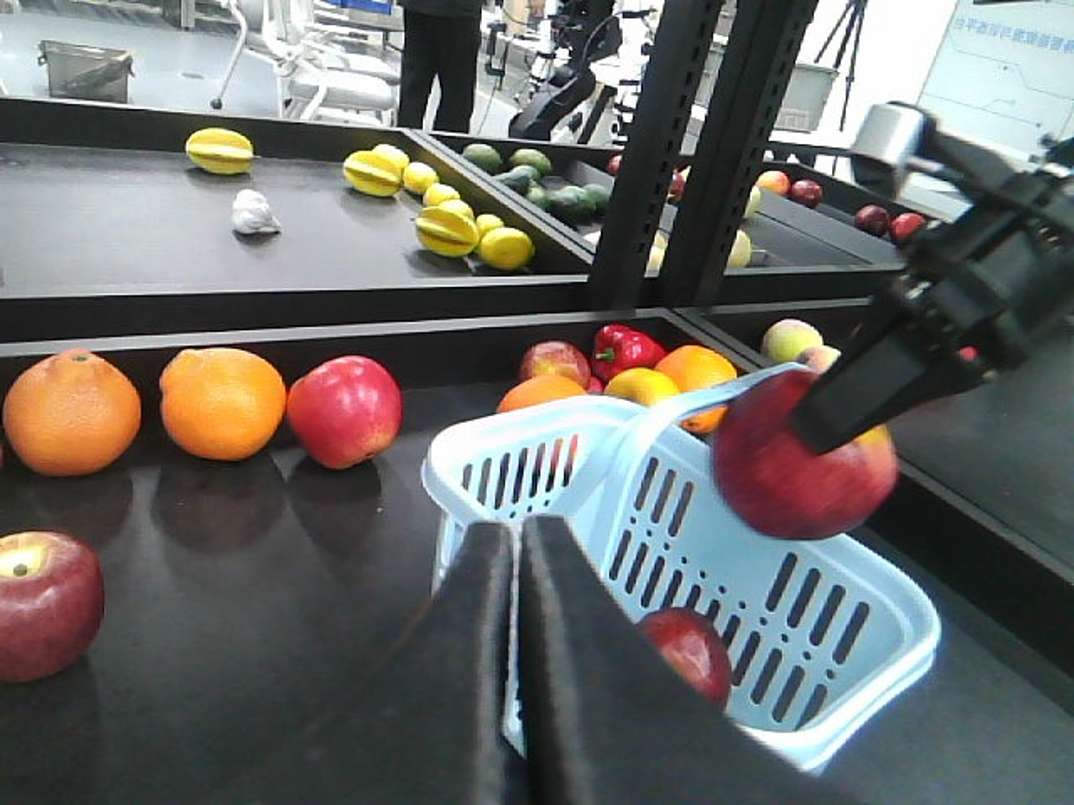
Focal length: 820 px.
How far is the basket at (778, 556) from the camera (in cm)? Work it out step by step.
True size: about 28.1 cm
Edges: (498, 414), (938, 638)
Size in pixels = sqrt((938 - 498)^2 + (638 - 414)^2) = 494 px
Distance = focal length * true size / size in pixels = 820 * 28.1 / 494 = 46.6 cm
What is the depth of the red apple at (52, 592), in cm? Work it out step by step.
True size: about 7.9 cm
Edges: (52, 532), (52, 675)
Size in pixels = 675 - 532 = 143 px
Distance = focal length * true size / size in pixels = 820 * 7.9 / 143 = 45.3 cm
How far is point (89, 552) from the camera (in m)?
0.49
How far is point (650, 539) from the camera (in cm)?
59.5
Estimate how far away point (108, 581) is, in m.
0.56
